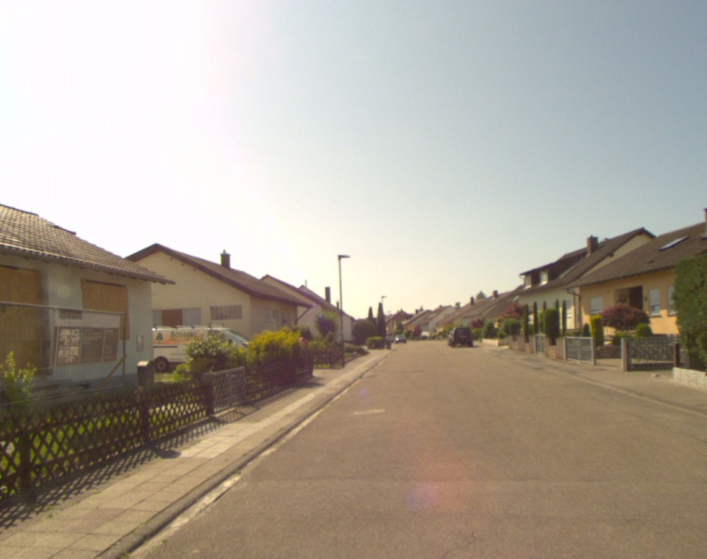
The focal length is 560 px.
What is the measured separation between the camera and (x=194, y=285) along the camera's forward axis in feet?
97.4

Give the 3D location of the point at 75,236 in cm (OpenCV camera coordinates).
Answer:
(-981, -147, 1957)

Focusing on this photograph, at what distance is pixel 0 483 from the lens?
19.0ft

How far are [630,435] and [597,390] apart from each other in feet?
20.5

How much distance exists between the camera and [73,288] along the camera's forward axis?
14049mm

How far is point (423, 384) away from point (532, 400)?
465cm

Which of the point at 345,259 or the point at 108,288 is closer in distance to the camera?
the point at 108,288

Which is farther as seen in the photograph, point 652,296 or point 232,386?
point 652,296

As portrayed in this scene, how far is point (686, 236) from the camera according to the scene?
104 ft

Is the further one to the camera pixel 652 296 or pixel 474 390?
pixel 652 296

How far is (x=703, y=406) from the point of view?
10961 millimetres

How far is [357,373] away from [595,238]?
35.4m

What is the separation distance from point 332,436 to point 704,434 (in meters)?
5.73

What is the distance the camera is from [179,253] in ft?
101

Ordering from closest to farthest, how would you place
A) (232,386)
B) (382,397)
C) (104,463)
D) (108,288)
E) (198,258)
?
1. (104,463)
2. (232,386)
3. (382,397)
4. (108,288)
5. (198,258)

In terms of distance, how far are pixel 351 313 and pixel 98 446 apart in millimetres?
66607

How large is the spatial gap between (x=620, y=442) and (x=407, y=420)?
3.77 meters

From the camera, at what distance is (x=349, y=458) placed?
7428 millimetres

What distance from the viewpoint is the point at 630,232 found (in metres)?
47.8

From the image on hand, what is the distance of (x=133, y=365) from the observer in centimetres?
1665

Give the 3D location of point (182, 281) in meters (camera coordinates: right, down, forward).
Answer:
(-9.26, 0.21, 29.77)

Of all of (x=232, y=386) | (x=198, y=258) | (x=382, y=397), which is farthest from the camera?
(x=198, y=258)

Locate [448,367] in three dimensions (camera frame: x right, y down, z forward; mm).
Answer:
(4071, 3890, 24202)
